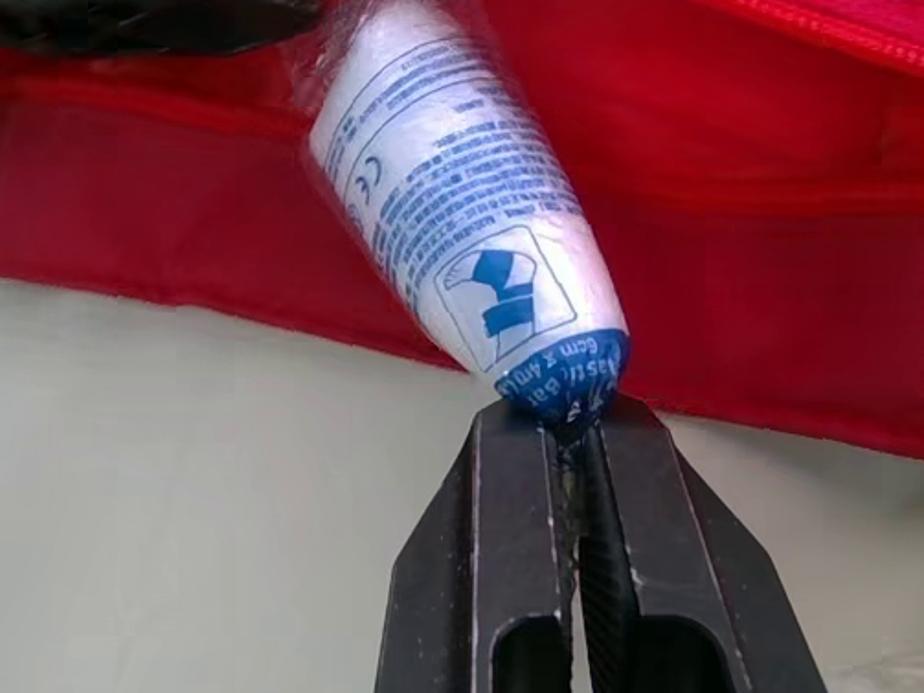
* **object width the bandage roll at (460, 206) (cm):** 3
